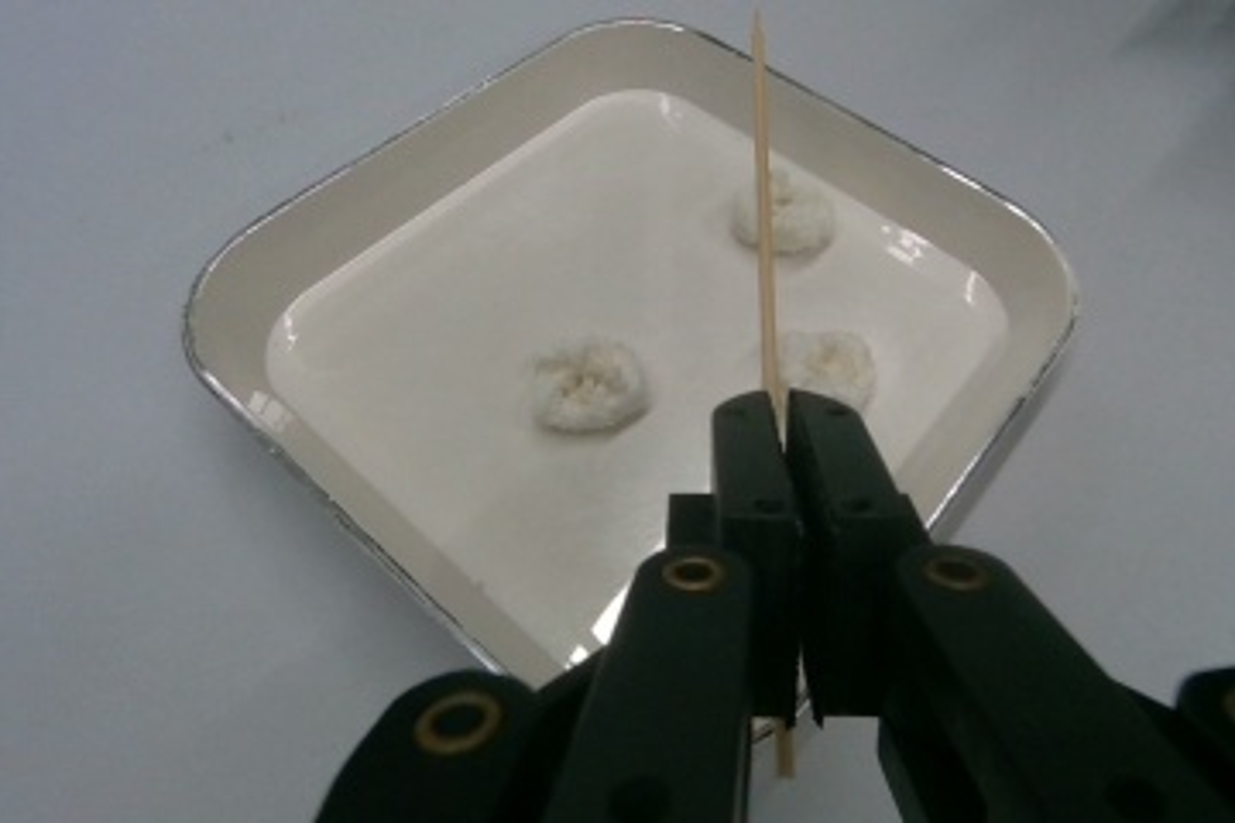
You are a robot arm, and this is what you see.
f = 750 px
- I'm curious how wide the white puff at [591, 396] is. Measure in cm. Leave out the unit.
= 2.3
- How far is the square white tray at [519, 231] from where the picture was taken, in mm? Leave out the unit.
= 186
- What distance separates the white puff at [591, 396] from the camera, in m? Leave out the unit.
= 0.152
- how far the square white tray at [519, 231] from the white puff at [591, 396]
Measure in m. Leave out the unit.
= 0.059
